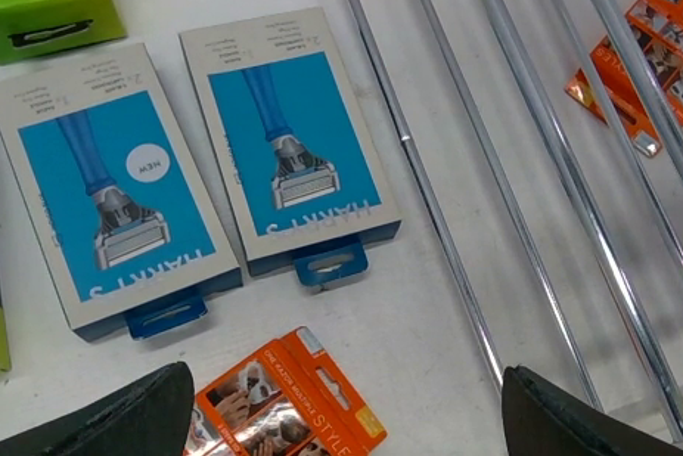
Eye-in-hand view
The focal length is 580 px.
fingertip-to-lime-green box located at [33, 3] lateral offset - 23.1 centimeters left
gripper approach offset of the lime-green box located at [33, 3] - 32.7 centimeters
